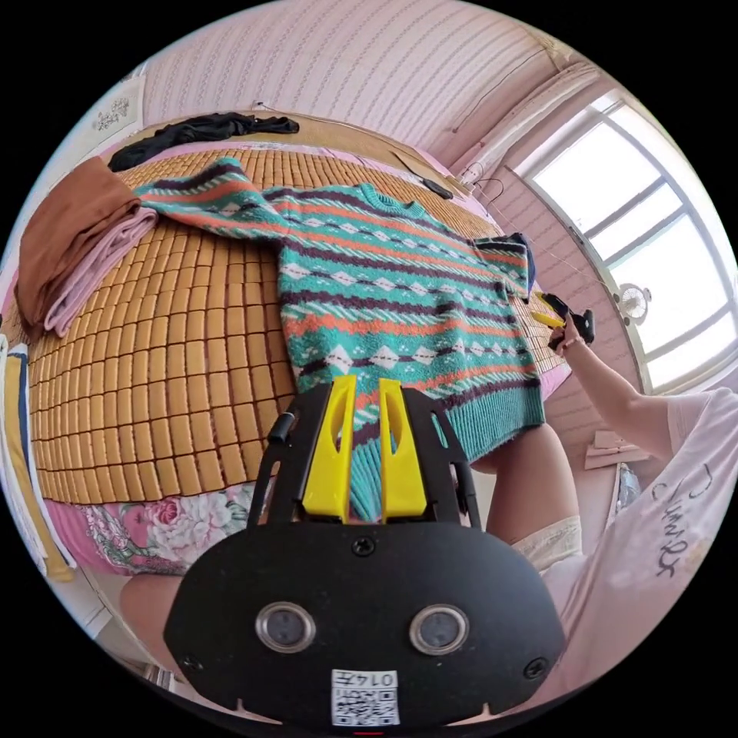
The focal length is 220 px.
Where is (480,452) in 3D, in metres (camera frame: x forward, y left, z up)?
(0.331, -0.185, -0.128)

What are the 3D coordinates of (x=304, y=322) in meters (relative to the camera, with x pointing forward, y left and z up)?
(0.257, 0.084, 0.069)

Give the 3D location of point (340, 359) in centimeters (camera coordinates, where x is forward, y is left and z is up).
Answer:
(25.6, 3.7, 2.2)

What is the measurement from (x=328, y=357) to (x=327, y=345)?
1.6cm

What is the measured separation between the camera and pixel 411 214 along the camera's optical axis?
1.657 feet

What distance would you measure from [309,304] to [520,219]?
7.049ft

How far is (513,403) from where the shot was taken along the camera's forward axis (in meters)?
0.419

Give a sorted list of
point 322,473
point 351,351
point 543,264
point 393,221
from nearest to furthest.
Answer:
point 322,473 < point 351,351 < point 393,221 < point 543,264

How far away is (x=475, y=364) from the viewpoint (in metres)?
0.390

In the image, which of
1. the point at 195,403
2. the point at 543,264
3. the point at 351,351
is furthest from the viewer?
the point at 543,264

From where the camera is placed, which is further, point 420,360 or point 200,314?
point 420,360

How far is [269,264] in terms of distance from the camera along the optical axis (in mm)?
289

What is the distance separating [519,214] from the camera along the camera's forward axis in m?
1.295

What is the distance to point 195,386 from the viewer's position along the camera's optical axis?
0.648ft

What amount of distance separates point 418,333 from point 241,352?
26.9 cm

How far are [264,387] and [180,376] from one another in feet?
0.348

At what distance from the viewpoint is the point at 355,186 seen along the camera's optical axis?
41.2 cm

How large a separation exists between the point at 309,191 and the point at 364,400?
1.464 feet

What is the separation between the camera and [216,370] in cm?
21.5

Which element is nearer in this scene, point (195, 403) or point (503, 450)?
point (195, 403)

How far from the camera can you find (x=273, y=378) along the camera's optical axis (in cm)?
24.5

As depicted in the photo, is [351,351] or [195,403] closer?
[195,403]

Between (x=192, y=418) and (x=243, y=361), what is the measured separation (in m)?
0.090
